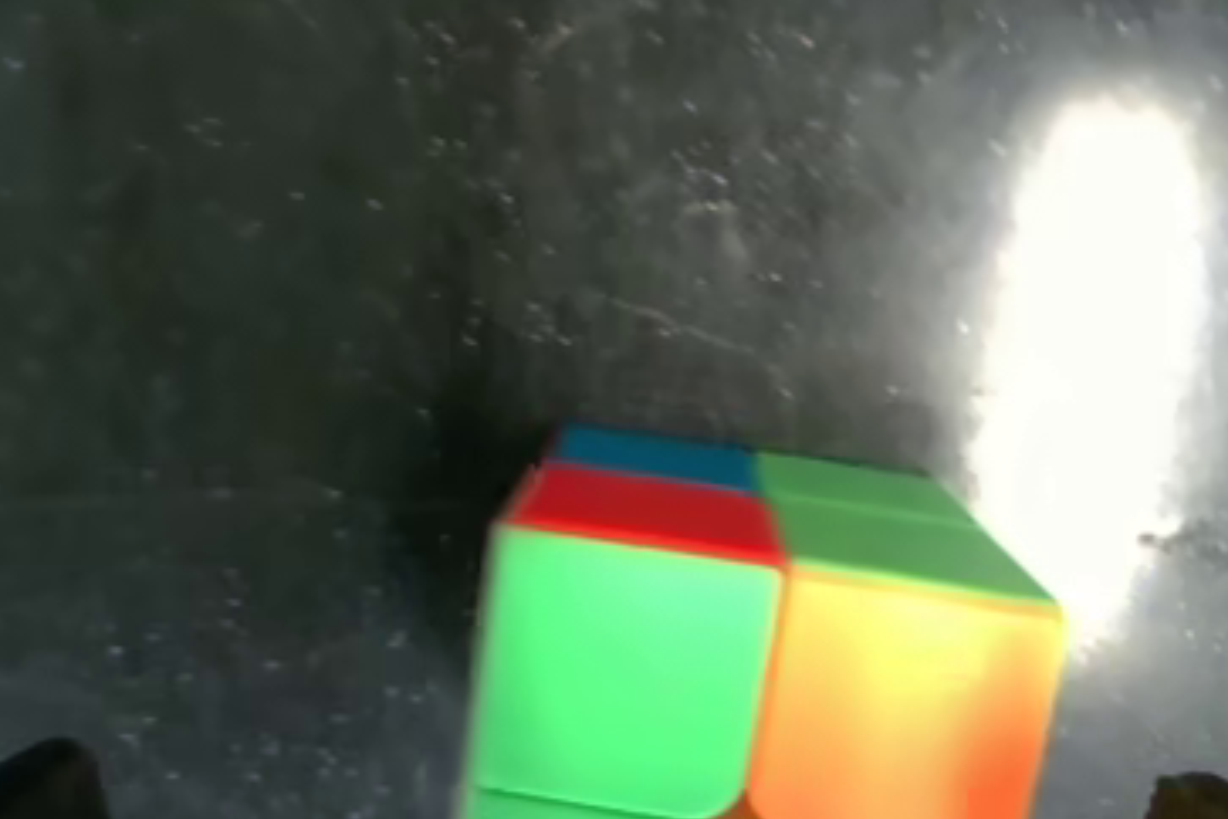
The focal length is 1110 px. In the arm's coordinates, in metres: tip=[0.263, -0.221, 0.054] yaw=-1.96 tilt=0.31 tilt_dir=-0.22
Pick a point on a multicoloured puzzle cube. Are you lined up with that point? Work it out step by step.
Multicoloured puzzle cube: pixel (745, 736)
Going straight down, the gripper lands at: (641, 768)
Offset right in the image ≈ 0.009 m
Offset up in the image ≈ 0.004 m
Image right, in the arm's axes = (cos(yaw), sin(yaw)) = (cos(-1.96), sin(-1.96)) = (-0.379, -0.925)
Image up, in the arm's axes = (-sin(yaw), cos(yaw)) = (0.925, -0.379)
Move = offset right × image right + offset up × image up = 0.009 × (-0.379, -0.925) + 0.004 × (0.925, -0.379) = (0.000, -0.010) m
Goal = tip + move = (0.263, -0.221) + (0.000, -0.010) = (0.263, -0.231) m
Distance to move = √(0.000² + (-0.010)²) = 0.010 m
Lined up (within 0.02 m)? 0.010 < 0.02, so yes
